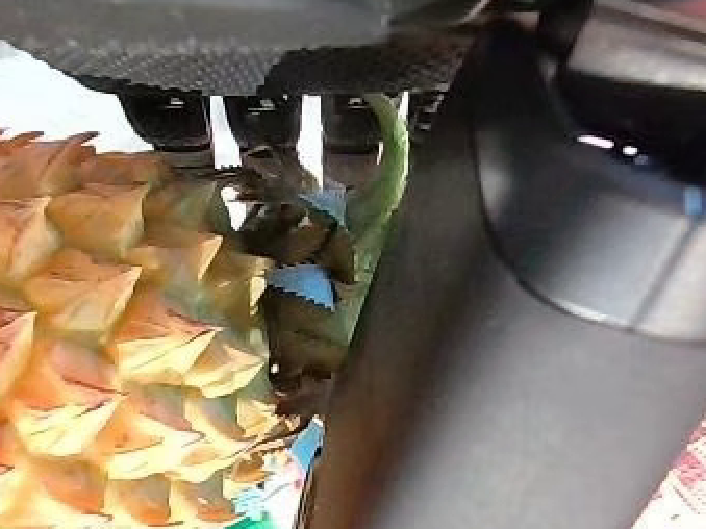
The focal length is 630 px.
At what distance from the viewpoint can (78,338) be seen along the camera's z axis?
3.37 inches

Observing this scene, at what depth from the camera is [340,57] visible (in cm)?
7.4

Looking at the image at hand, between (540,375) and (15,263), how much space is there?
0.236 ft

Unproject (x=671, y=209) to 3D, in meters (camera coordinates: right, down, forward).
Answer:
(0.024, -0.004, 0.049)

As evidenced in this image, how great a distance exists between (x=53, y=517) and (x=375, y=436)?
4.8 cm

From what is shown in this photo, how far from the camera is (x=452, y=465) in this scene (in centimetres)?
6.4

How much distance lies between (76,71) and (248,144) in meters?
0.068

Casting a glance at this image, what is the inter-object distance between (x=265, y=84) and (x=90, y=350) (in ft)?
0.145

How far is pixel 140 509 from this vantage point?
0.088m

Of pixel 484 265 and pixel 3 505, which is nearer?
pixel 484 265

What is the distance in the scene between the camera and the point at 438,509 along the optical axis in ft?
0.223

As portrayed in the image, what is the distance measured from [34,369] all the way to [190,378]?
0.070 ft

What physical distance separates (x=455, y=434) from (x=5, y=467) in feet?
0.193

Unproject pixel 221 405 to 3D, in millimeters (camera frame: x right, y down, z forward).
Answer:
(-20, 21, 93)

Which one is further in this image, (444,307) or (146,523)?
(146,523)

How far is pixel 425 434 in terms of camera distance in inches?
2.52

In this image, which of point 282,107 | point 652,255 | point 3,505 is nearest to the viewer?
point 652,255

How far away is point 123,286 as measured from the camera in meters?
0.086

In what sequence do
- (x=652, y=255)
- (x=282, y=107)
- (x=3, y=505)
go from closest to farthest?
(x=652, y=255), (x=3, y=505), (x=282, y=107)

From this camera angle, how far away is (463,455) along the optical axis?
63mm

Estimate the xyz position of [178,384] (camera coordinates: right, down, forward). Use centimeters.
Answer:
(-2.6, 1.8, 9.0)

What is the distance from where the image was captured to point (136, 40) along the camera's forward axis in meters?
0.062

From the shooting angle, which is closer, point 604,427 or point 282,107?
point 604,427
